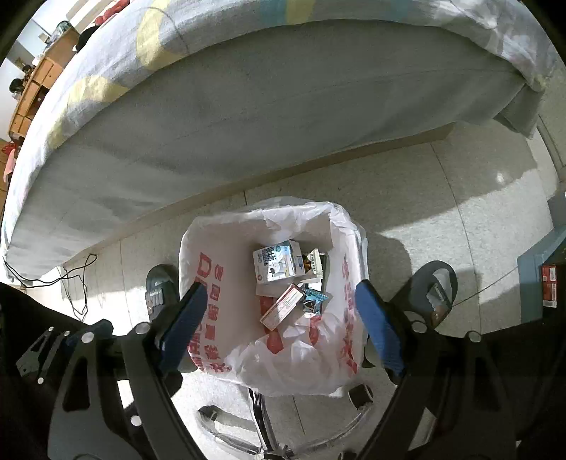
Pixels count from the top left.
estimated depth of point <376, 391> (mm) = 363
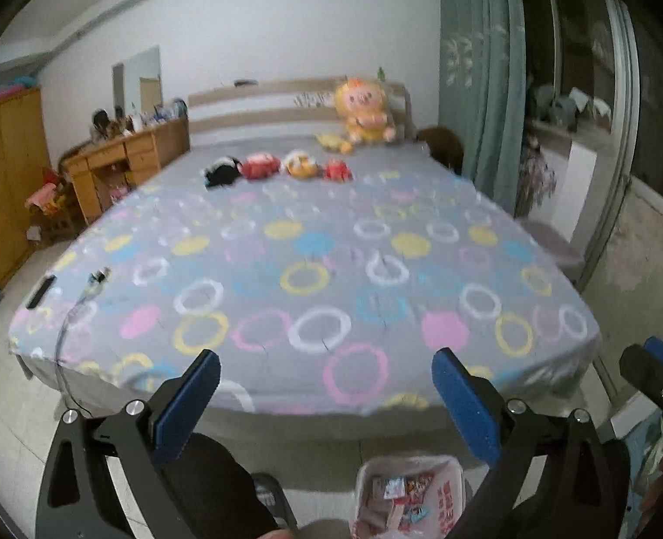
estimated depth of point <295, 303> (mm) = 507
